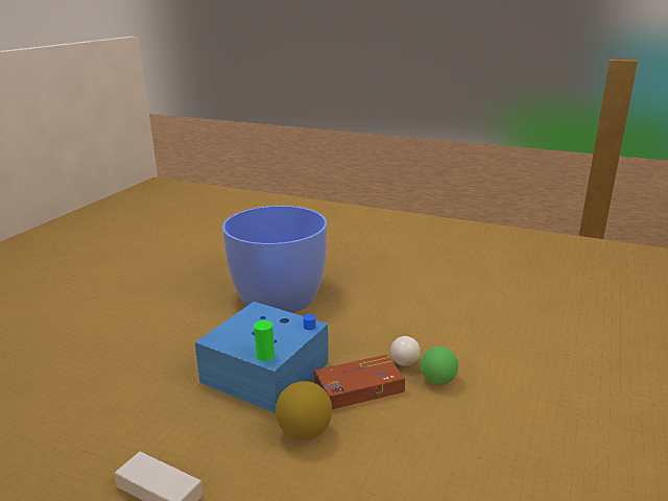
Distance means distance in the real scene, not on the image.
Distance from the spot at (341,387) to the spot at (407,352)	9.5cm
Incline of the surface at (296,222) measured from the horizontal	89 deg
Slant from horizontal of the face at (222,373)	90 deg
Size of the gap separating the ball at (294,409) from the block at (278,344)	1.4cm
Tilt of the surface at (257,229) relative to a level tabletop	88 deg
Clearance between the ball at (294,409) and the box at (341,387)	1.4cm
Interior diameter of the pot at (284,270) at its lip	13.7cm
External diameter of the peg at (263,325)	2.0cm
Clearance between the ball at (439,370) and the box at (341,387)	2.4cm
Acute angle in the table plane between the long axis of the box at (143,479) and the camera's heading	61 deg
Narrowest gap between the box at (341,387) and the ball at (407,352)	0.7cm
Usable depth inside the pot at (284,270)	11.2cm
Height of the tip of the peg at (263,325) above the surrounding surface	3.8cm
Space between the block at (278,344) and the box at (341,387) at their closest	0.7cm
